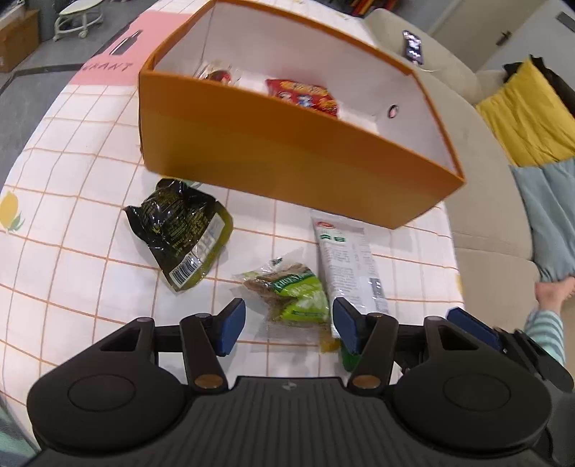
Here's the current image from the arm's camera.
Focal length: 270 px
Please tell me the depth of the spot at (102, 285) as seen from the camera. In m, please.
0.178 meters.

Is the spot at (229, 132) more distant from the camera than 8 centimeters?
Yes.

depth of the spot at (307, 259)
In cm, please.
25.7 centimeters.

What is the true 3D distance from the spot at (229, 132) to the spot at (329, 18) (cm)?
76.1 centimeters.

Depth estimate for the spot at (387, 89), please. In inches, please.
13.7 inches.

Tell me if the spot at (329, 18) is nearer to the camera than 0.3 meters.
No.

